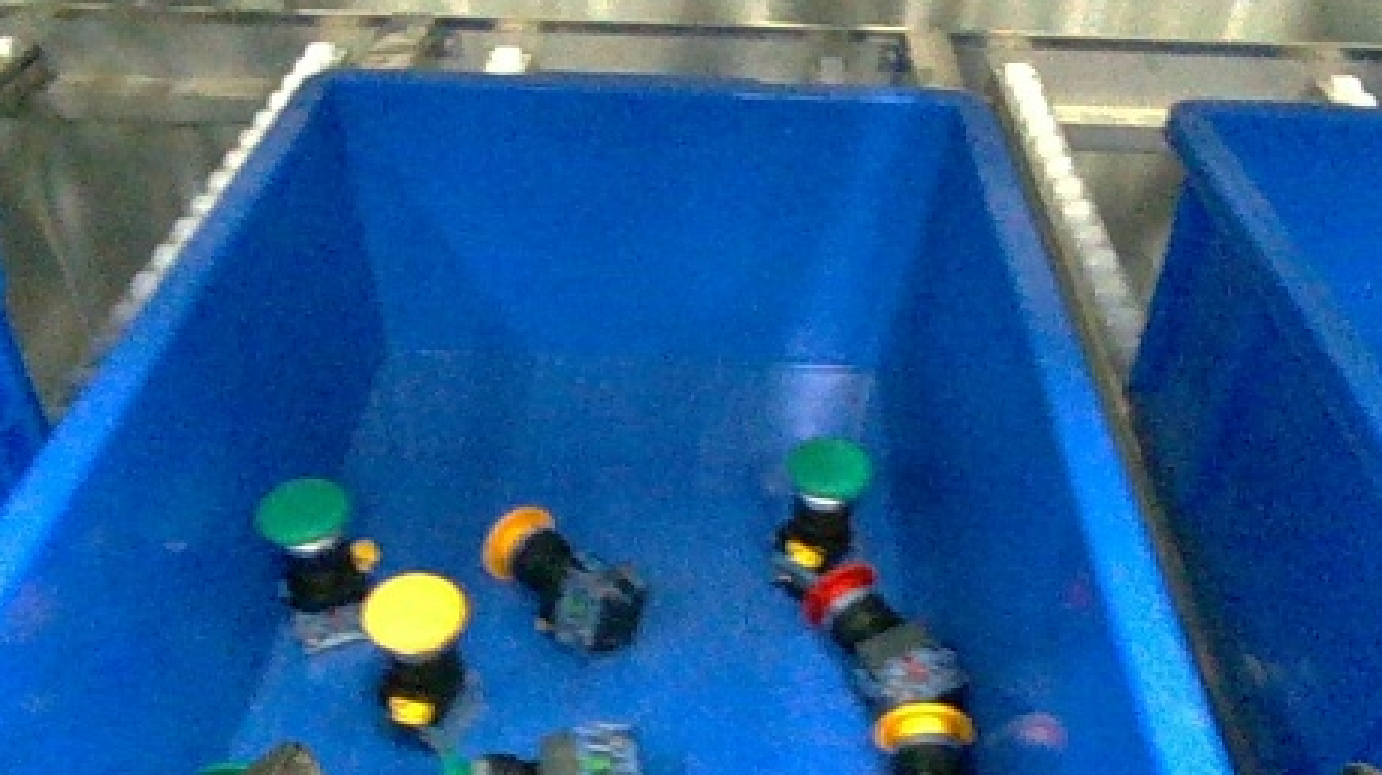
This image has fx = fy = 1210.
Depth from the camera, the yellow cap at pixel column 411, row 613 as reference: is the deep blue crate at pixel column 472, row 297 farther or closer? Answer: farther
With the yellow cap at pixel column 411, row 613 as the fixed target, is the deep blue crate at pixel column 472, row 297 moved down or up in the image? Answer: down
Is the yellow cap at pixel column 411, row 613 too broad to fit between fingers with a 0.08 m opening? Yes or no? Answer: no
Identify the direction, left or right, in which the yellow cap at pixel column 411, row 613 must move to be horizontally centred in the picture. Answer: right
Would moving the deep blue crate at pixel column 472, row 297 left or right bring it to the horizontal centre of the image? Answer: right
